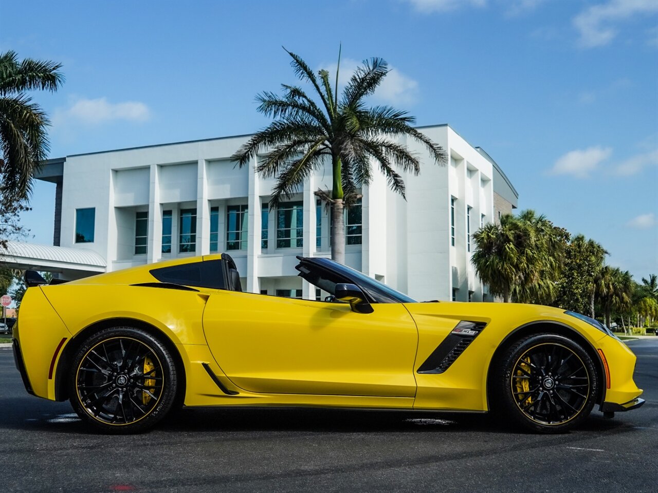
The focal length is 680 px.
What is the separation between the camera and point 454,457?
153 inches

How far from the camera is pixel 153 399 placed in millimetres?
4637

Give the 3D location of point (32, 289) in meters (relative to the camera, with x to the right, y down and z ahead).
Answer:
(-2.14, 0.31, 4.92)

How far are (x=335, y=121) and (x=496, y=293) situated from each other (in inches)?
721

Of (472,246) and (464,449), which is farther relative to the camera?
(472,246)

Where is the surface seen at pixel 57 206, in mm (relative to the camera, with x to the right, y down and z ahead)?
(-19123, -2840, 47906)

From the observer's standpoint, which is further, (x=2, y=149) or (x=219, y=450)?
(x=2, y=149)

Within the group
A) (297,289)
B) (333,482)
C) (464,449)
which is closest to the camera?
(333,482)

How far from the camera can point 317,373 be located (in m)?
4.61

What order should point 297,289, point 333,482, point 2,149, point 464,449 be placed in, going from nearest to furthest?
point 333,482, point 464,449, point 2,149, point 297,289

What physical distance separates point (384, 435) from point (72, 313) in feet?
7.67

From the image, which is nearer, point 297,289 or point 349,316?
point 349,316

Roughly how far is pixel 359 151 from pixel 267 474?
20.7 m

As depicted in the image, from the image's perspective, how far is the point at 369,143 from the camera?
23.6 meters

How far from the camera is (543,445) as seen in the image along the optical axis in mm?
4258

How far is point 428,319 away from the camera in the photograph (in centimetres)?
471

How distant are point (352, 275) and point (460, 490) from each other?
7.00 feet

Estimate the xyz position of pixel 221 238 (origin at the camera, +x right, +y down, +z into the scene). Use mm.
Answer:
(-6755, -500, 42688)

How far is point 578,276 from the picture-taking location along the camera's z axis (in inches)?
1855

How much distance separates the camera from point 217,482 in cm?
333

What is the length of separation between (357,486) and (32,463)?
1.85 meters

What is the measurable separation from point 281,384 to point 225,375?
40cm

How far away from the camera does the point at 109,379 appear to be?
15.3 ft
